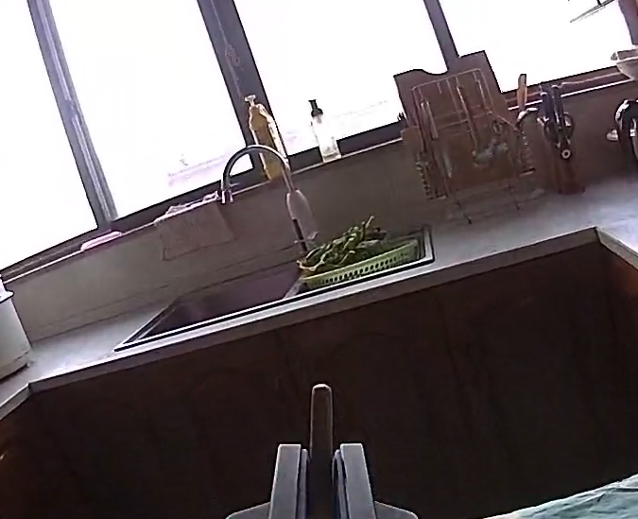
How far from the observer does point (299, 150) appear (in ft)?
5.87

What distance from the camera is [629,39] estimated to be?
1.62 meters

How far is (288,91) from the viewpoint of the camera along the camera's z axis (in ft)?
6.07

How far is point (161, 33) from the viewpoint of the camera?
188.2 centimetres

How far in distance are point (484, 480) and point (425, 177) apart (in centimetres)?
77.0

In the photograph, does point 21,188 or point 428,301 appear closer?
point 428,301

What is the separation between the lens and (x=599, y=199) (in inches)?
49.42

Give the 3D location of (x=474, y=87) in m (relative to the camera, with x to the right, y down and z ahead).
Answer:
(0.396, -0.444, 1.410)

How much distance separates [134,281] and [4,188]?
2.562ft

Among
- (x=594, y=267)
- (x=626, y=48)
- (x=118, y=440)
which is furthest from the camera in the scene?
(x=626, y=48)

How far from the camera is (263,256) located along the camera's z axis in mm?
1762

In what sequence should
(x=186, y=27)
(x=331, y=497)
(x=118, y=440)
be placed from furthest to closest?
(x=186, y=27), (x=118, y=440), (x=331, y=497)

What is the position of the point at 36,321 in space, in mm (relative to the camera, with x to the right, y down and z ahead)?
(-1060, 218, 1997)

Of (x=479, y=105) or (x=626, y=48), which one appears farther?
(x=626, y=48)

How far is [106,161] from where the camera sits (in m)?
2.02

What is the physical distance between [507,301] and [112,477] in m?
1.09

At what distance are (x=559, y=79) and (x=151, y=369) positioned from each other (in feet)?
4.83

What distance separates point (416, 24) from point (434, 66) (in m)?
0.15

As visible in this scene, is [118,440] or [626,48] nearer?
[118,440]

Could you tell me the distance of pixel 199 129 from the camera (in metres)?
1.94

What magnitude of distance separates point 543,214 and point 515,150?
0.711 ft

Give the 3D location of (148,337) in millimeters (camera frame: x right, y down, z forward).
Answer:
(-437, 195, 1445)

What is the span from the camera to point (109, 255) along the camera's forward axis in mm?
1875
